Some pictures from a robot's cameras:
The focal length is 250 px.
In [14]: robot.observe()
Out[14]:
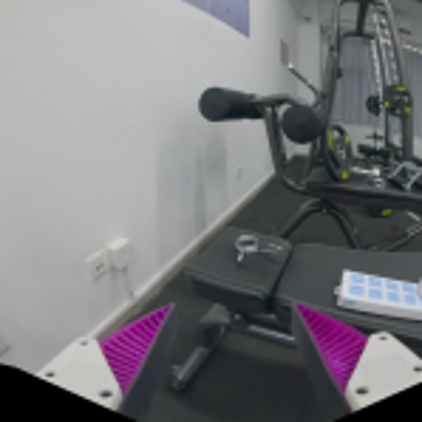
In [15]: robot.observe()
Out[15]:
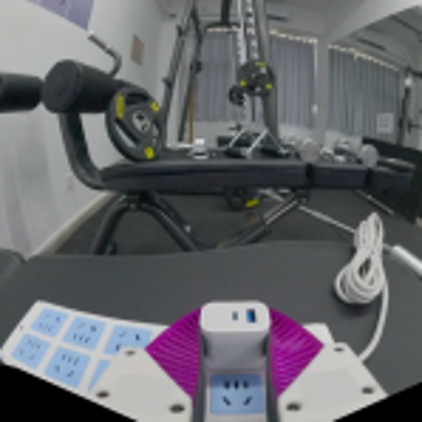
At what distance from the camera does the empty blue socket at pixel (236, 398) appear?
13.1 cm
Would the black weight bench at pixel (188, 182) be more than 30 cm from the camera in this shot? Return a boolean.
true
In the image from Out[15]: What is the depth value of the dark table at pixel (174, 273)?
31.7 cm
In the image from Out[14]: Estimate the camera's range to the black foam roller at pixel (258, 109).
107.1 cm
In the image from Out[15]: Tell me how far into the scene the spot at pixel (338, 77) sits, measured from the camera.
370.6 cm
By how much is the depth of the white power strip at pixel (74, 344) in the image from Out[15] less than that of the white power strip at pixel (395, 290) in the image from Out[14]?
24.3 cm
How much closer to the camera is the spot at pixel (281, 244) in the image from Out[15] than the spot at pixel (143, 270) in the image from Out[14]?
72.1 cm
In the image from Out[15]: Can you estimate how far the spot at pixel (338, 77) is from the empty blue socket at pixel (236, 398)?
501.9 cm
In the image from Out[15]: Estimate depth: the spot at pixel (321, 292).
27.5 cm
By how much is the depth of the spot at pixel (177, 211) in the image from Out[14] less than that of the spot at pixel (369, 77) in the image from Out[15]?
234.4 cm
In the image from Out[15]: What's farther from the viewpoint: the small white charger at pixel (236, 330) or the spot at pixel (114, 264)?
the spot at pixel (114, 264)
